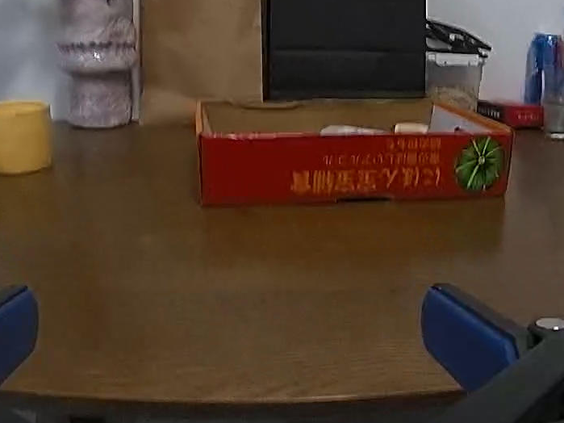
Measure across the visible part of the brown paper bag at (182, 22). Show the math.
Real size ~ 20.8 cm
Opposite edges: (139, 22), (261, 22)
Size in pixels = 261 - 139 = 122 px
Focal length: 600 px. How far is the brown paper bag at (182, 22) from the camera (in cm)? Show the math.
Distance = focal length * real size / size in pixels = 600 * 20.8 / 122 = 102.3 cm
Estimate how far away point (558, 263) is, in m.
0.43
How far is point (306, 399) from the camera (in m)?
0.29
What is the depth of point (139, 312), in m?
0.38
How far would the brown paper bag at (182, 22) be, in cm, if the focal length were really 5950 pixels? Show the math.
Distance = focal length * real size / size in pixels = 5950 * 20.8 / 122 = 1014.4 cm
